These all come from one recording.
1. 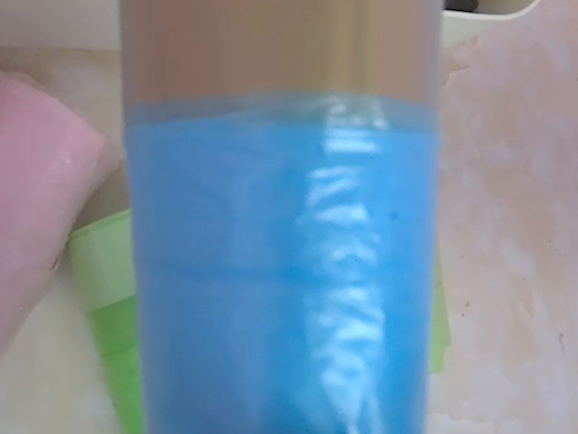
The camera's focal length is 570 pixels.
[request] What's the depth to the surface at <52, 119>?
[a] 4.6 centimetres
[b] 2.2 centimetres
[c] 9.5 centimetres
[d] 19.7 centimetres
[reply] d
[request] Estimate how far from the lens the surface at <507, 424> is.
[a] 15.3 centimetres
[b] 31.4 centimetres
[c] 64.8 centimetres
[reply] b
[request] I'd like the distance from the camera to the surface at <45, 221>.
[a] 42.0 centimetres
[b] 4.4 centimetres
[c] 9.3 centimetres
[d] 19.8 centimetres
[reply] d
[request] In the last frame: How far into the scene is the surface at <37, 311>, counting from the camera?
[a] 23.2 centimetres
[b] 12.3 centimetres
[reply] a
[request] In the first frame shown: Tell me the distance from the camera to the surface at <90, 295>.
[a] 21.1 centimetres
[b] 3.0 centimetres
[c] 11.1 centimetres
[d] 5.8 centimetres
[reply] a
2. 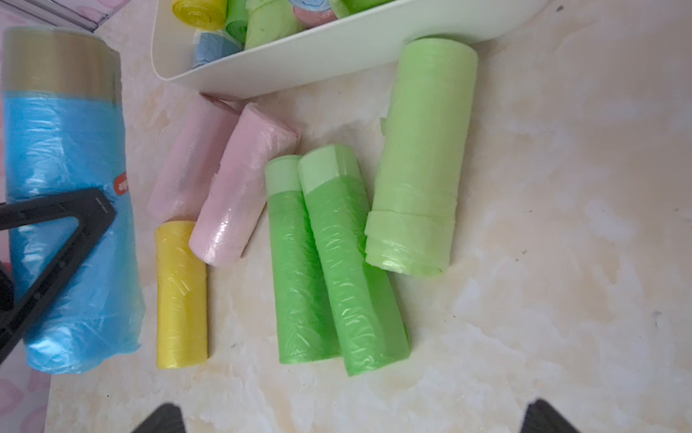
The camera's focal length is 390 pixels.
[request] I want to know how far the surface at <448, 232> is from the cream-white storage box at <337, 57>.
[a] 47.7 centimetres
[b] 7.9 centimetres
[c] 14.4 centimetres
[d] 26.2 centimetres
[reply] c
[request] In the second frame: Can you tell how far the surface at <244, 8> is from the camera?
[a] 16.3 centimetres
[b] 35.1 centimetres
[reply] b
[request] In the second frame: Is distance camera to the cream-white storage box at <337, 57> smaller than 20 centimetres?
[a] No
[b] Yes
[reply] a
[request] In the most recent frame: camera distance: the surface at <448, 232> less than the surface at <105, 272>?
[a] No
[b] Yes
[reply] a
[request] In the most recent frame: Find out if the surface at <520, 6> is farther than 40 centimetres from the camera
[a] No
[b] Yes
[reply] a
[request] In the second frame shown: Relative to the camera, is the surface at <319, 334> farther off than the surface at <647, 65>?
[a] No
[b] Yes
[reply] b
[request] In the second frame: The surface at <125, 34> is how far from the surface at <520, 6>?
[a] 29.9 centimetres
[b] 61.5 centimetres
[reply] b
